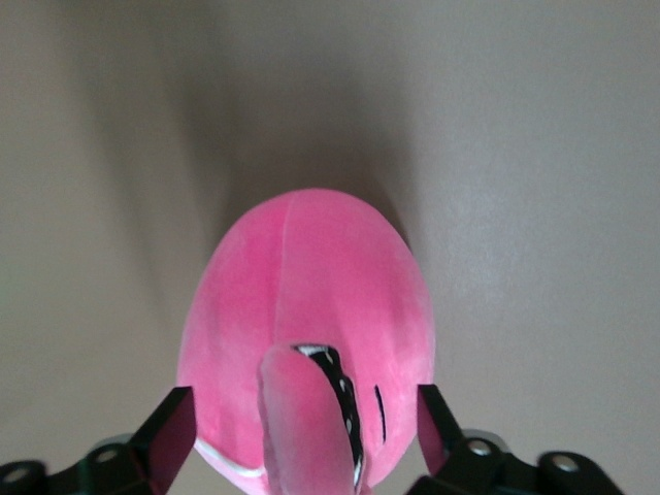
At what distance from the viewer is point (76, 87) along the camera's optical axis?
30.9 centimetres

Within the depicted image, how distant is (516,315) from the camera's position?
286 millimetres

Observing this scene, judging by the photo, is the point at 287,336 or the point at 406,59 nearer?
the point at 287,336

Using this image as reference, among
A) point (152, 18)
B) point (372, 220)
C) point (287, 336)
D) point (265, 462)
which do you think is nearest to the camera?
point (265, 462)

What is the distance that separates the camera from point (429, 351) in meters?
0.213

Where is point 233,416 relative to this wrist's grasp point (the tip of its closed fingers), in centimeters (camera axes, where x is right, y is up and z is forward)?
(-3.3, -1.5, 1.3)

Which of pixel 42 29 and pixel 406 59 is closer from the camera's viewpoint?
pixel 406 59

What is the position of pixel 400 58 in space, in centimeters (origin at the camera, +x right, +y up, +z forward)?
(4.5, 12.7, 26.3)

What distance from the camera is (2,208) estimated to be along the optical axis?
347mm

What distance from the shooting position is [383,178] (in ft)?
0.927

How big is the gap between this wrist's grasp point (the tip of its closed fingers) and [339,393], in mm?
27

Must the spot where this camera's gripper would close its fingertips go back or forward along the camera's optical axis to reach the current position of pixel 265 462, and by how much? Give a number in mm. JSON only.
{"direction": "back", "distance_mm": 33}

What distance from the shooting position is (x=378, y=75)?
0.268 m

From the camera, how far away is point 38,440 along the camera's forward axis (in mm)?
400

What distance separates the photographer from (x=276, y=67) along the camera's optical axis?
0.279m

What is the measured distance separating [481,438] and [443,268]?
0.189 m

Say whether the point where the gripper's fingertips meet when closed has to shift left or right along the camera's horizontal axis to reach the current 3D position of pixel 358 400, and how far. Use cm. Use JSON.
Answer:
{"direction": "right", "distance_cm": 2.2}

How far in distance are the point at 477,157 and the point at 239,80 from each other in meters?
0.176

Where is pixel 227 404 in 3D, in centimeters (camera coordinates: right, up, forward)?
(-4.7, -7.0, 17.9)

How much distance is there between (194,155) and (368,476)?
24.7 cm

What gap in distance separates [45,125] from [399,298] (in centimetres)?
31.9

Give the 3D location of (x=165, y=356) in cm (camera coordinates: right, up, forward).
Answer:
(-14.7, -9.4, 34.9)

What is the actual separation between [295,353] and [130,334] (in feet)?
0.886

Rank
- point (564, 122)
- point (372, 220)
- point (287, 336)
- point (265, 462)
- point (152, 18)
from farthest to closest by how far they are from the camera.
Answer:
point (152, 18) → point (564, 122) → point (372, 220) → point (287, 336) → point (265, 462)

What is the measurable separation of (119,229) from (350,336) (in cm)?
24.6

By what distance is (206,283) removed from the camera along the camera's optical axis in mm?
217

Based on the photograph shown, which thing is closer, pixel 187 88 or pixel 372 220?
pixel 372 220
